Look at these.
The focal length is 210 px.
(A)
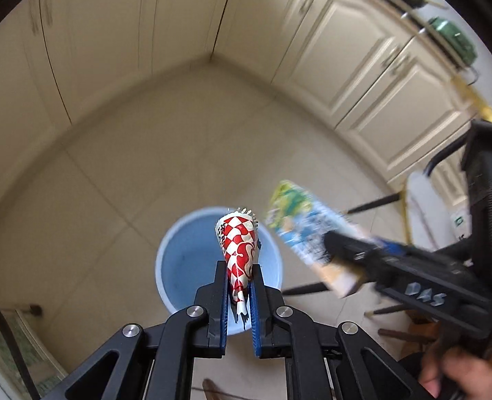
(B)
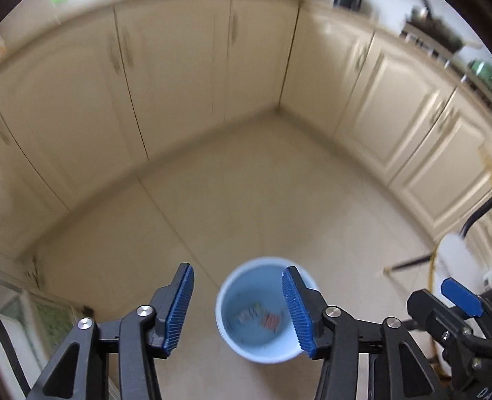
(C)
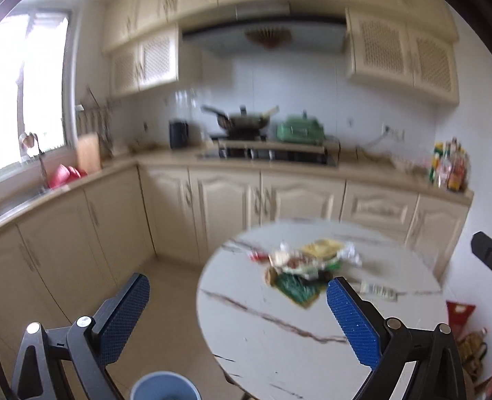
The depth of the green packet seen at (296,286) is 36.2 centimeters.
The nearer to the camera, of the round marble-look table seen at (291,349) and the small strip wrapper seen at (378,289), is the round marble-look table.
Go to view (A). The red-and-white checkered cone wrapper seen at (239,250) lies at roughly 11.7 centimeters from the camera.
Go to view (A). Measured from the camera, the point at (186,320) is 6.7 centimeters away.
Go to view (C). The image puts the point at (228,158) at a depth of 126.4 centimeters.
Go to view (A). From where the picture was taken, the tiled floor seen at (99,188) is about 67.4 centimeters away.
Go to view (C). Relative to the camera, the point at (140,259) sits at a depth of 148.5 centimeters.
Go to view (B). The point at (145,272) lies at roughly 44.1 centimeters from the camera.
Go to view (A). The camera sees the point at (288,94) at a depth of 120.4 centimeters.
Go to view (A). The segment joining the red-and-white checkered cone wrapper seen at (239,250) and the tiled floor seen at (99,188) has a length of 77.3 centimeters.
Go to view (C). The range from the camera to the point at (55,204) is 77.7 centimeters.
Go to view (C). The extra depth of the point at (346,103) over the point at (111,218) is 21.3 centimeters.
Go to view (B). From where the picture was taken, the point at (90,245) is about 45.3 centimeters away.
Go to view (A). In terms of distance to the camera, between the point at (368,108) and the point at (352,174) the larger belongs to the point at (352,174).
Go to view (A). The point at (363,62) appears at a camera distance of 78.4 centimeters.
